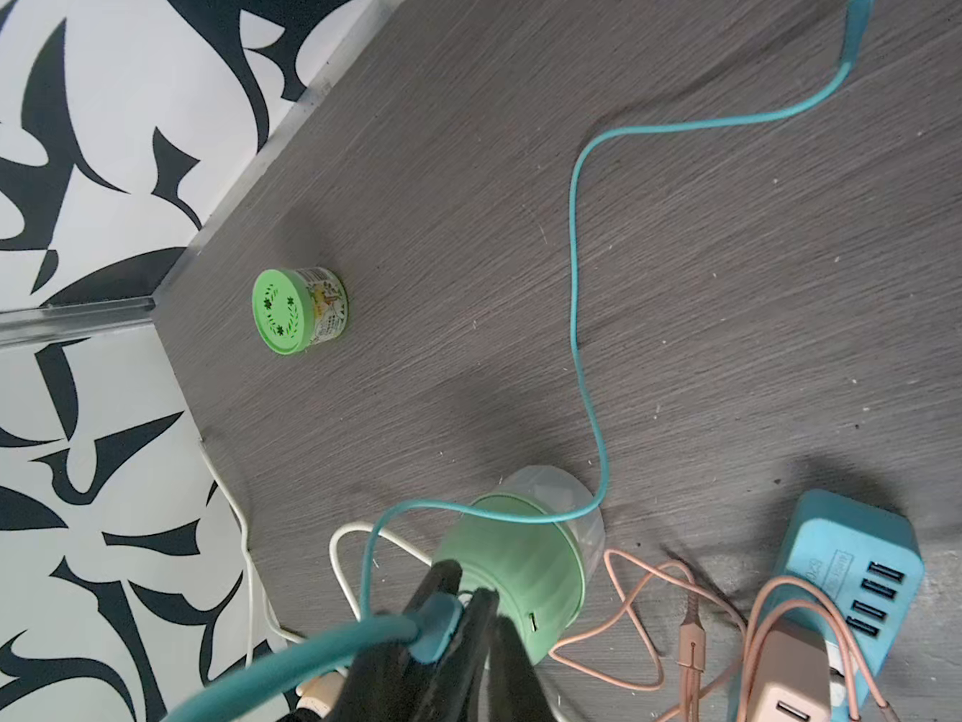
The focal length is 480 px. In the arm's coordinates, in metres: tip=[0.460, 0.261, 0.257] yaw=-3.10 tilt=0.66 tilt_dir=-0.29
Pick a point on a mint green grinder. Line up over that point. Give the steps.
Mint green grinder: pixel (513, 570)
Where the gripper would land: (713, 366)
Error right in the picture: about -0.065 m
Error up in the picture: about -0.090 m
Picture right, in the arm's axes = (cos(yaw), sin(yaw)) = (cos(-3.10), sin(-3.10)) = (-0.999, -0.042)
Picture up, in the arm's axes = (-sin(yaw), cos(yaw)) = (0.042, -0.999)
Move = error right * picture right + error up * picture up = -0.065 * (-0.999, -0.042) + (-0.090) * (0.042, -0.999) = (0.061, 0.093) m
Target = tip + move = (0.460, 0.261) + (0.061, 0.093) = (0.521, 0.354) m
Length of the move = sqrt(0.061^2 + 0.093^2) = 0.111 m
Lined up to begin with (within 0.02 m)? 0.111 >= 0.02, so no
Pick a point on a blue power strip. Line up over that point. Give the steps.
Blue power strip: pixel (849, 563)
Where the gripper would land: (713, 366)
Error right in the picture: about 0.075 m
Error up in the picture: about -0.074 m
Picture right, in the arm's axes = (cos(yaw), sin(yaw)) = (cos(-3.10), sin(-3.10)) = (-0.999, -0.042)
Picture up, in the arm's axes = (-sin(yaw), cos(yaw)) = (0.042, -0.999)
Move = error right * picture right + error up * picture up = 0.075 * (-0.999, -0.042) + (-0.074) * (0.042, -0.999) = (-0.078, 0.071) m
Target = tip + move = (0.460, 0.261) + (-0.078, 0.071) = (0.382, 0.332) m
Length of the move = sqrt((-0.078)^2 + 0.071^2) = 0.105 m
Lined up to begin with (within 0.02 m)? 0.105 >= 0.02, so no
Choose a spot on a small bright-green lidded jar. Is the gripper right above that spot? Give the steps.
Small bright-green lidded jar: pixel (296, 308)
Where the gripper would land: (713, 366)
Error right in the picture: about -0.298 m
Error up in the picture: about 0.011 m
Picture right, in the arm's axes = (cos(yaw), sin(yaw)) = (cos(-3.10), sin(-3.10)) = (-0.999, -0.042)
Picture up, in the arm's axes = (-sin(yaw), cos(yaw)) = (0.042, -0.999)
Move = error right * picture right + error up * picture up = -0.298 * (-0.999, -0.042) + 0.011 * (0.042, -0.999) = (0.298, 0.002) m
Target = tip + move = (0.460, 0.261) + (0.298, 0.002) = (0.758, 0.263) m
Length of the move = sqrt(0.298^2 + 0.002^2) = 0.298 m
Lined up (within 0.02 m)? 0.298 >= 0.02, so no
